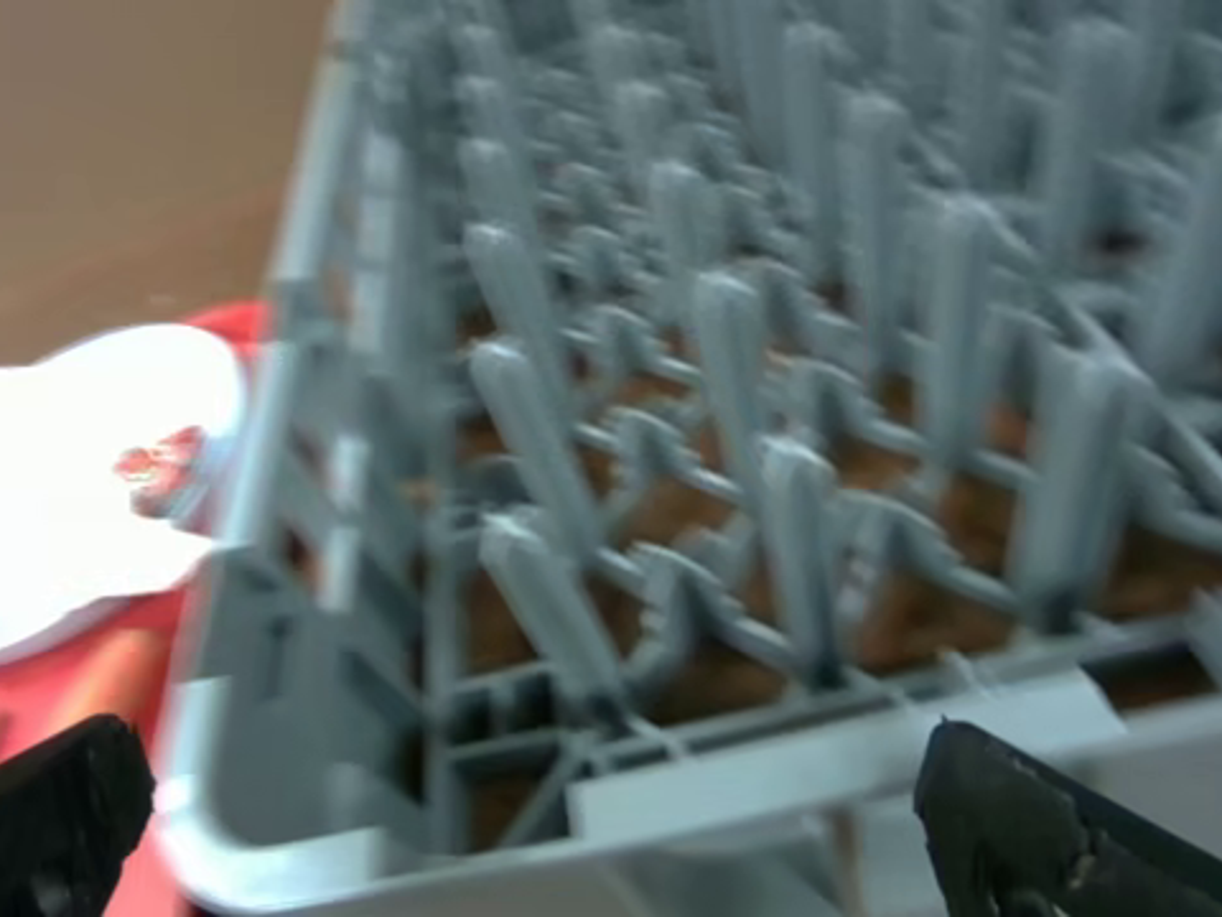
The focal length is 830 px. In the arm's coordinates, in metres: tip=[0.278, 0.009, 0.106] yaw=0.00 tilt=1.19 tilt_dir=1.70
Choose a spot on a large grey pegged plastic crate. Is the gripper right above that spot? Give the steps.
Large grey pegged plastic crate: at (963, 429)
Spot straight below the gripper: (576, 819)
Error right in the picture ≈ 0.089 m
Error up in the picture ≈ 0.115 m
Picture right, in the arm's axes = (cos(yaw), sin(yaw)) = (cos(0.00), sin(0.00)) = (1.000, 0.000)
Picture up, in the arm's axes = (-sin(yaw), cos(yaw)) = (0.000, 1.000)
Move = error right × picture right + error up × picture up = 0.089 × (1.000, 0.000) + 0.115 × (0.000, 1.000) = (0.089, 0.115) m
Target = tip + move = (0.278, 0.009) + (0.089, 0.115) = (0.367, 0.124) m
Length of the move = √(0.089² + 0.115²) = 0.145 m
Lined up (within 0.02 m)? 0.145 ≥ 0.02, so no
